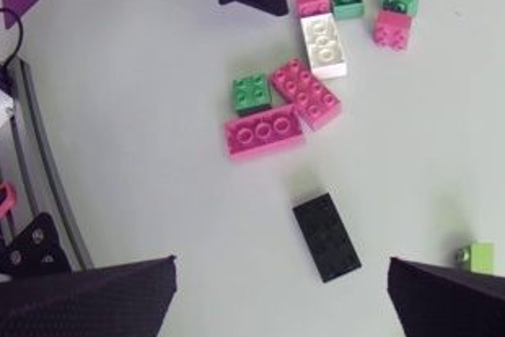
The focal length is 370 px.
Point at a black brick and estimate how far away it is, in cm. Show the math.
Location: (328, 236)
Opposite edges: (307, 196), (343, 275)
Apparent span = √((343 - 307)² + (275 - 196)²) = 87 px
True span ≈ 6.6 cm
Distance from the camera = focal length × true span / apparent span = 370 × 6.6 / 87 = 28.1 cm
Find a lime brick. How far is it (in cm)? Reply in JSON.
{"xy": [478, 254], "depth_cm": 23.9}
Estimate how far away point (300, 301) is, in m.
0.280
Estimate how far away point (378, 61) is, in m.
0.335
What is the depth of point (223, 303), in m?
0.289
